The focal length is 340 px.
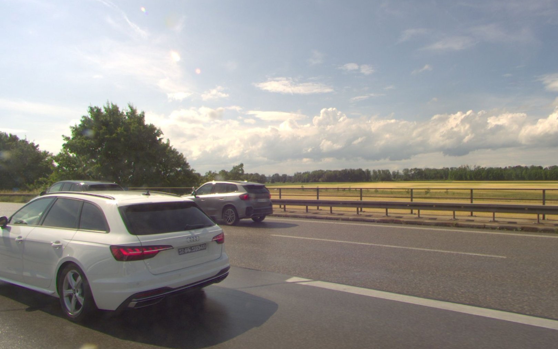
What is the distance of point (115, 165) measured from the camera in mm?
32628

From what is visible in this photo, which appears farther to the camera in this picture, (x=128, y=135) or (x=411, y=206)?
(x=128, y=135)

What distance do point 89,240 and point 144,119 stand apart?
33934 mm

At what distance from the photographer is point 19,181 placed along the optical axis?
45445 mm

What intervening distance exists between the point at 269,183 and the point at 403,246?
6.11 meters

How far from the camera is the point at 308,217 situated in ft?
50.6

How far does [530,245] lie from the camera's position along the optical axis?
792 cm

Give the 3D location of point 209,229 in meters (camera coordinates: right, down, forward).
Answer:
(-0.87, 0.67, 4.31)

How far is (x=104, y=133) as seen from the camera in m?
31.3

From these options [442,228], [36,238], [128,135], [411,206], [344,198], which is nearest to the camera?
[36,238]

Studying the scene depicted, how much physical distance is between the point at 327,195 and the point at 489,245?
362 inches

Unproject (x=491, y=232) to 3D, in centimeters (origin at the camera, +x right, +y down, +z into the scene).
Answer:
(670, 175, 1024)

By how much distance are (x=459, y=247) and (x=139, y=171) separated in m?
30.5

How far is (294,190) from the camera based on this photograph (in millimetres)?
17816

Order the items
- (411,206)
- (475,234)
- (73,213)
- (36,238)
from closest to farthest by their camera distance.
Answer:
(36,238) < (73,213) < (475,234) < (411,206)

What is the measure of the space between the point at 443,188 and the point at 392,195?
7.09 feet

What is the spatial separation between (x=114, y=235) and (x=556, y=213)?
1285 cm

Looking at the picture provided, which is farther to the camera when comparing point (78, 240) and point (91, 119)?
point (91, 119)

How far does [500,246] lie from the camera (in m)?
7.82

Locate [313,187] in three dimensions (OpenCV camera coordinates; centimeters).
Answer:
(179, 65, 1736)

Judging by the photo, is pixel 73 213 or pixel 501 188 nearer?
pixel 73 213

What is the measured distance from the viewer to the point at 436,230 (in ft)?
35.2

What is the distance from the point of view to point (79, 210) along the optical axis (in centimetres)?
472
